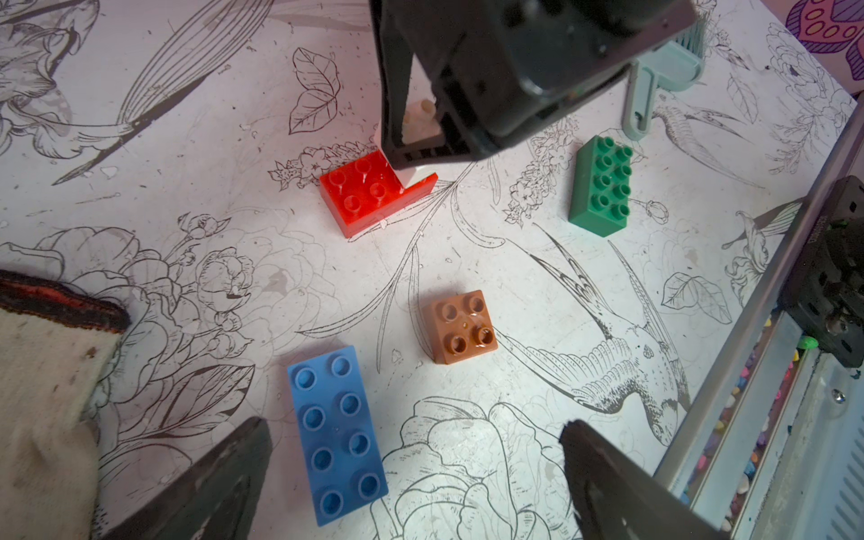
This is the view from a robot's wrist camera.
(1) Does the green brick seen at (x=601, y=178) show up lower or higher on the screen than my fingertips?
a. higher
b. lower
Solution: a.
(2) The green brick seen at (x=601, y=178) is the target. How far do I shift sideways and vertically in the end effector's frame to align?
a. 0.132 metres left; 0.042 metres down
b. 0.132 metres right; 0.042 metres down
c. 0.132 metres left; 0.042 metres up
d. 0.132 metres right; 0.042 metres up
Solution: d.
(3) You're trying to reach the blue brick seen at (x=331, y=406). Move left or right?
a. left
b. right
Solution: a.
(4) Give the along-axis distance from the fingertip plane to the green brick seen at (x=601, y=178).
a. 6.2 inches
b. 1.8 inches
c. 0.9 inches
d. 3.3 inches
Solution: a.
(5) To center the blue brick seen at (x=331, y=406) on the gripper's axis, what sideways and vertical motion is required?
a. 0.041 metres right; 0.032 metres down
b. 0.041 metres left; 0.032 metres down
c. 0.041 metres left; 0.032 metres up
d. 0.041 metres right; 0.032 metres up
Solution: b.
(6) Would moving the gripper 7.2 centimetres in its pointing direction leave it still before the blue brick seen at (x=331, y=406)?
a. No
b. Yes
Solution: a.
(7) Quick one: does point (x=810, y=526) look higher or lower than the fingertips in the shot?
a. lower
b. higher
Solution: a.
